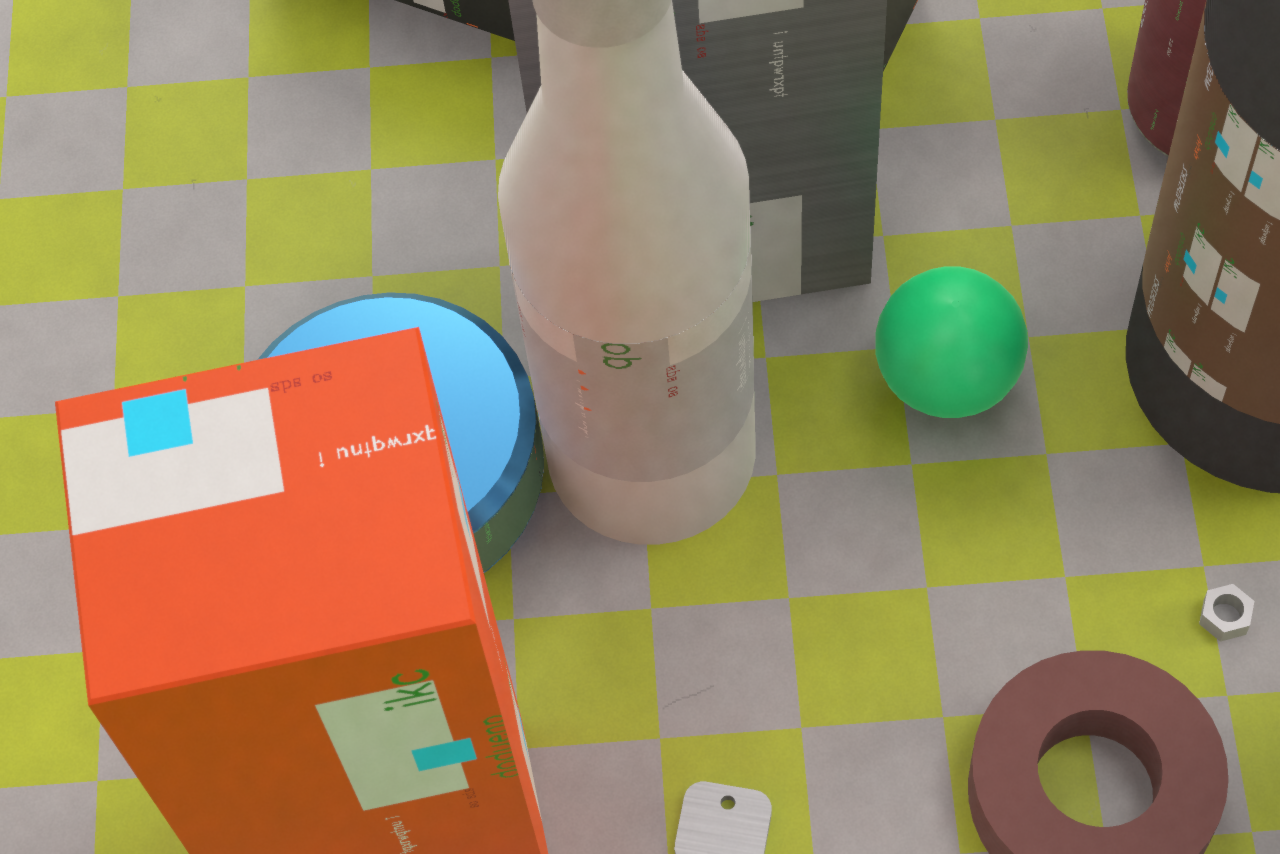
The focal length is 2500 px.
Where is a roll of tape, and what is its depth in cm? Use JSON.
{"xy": [1112, 712], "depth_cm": 65.4}
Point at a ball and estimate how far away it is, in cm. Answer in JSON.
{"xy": [951, 342], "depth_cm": 68.3}
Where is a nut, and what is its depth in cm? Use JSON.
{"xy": [1233, 600], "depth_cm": 68.3}
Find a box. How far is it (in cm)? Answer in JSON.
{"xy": [295, 609], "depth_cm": 46.4}
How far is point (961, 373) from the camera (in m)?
0.685
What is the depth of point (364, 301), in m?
0.705
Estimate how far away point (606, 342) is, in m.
0.603
